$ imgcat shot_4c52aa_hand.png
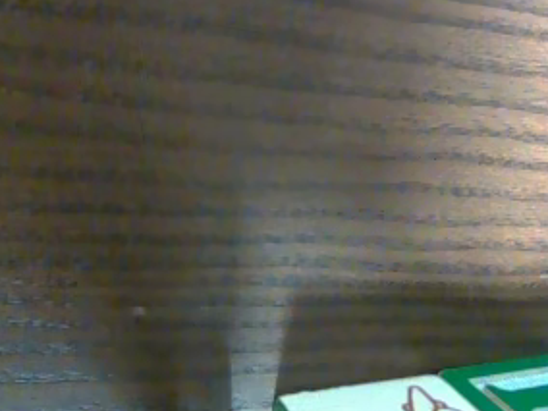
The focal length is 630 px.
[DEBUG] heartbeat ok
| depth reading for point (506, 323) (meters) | 0.118 |
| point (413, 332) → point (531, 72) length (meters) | 0.046 |
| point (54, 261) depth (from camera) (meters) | 0.082 |
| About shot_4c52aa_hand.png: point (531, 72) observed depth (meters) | 0.103 |
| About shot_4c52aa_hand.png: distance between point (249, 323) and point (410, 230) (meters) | 0.030 |
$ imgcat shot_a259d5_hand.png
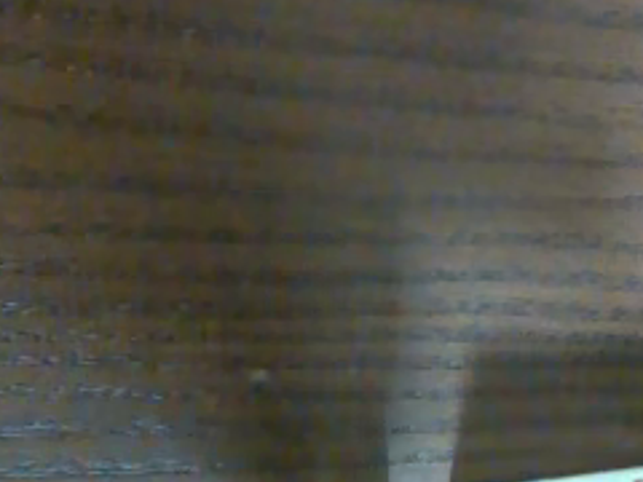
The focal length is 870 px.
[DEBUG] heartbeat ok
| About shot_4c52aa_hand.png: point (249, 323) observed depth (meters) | 0.097 |
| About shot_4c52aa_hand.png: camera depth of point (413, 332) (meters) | 0.110 |
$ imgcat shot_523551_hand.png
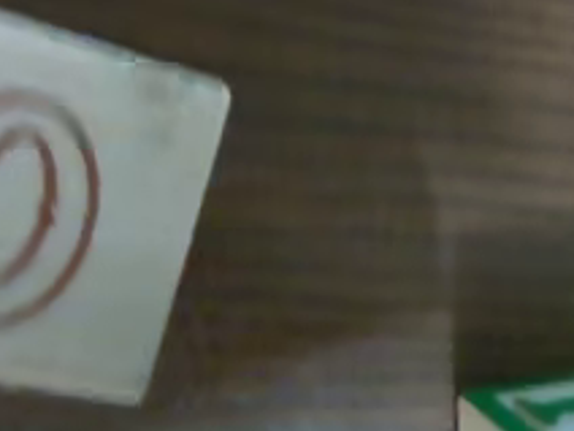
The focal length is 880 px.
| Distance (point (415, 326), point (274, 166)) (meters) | 0.029 |
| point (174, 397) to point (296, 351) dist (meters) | 0.016 |
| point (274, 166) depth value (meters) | 0.113 |
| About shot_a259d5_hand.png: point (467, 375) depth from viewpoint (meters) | 0.098 |
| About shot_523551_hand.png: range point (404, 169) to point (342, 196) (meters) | 0.009 |
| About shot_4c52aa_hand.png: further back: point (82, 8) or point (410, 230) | point (410, 230) |
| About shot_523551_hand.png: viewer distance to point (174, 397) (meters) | 0.114 |
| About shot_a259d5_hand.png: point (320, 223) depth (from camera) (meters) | 0.087 |
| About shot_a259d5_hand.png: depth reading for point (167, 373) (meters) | 0.088 |
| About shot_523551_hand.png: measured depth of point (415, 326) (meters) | 0.119 |
